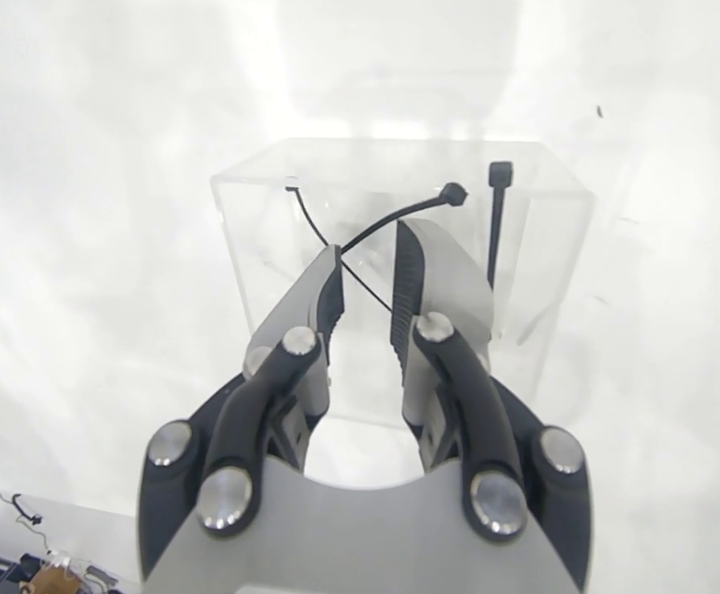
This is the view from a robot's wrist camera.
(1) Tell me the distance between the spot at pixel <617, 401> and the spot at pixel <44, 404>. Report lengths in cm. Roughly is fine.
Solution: 37cm
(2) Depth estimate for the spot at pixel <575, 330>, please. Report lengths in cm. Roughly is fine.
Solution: 14cm
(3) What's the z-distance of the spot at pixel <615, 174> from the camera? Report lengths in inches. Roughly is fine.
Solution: 4in
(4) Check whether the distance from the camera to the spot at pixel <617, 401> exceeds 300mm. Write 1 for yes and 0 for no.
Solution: 0
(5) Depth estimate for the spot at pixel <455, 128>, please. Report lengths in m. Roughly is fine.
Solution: 0.11m
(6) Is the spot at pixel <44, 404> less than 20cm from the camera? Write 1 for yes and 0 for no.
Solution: 0
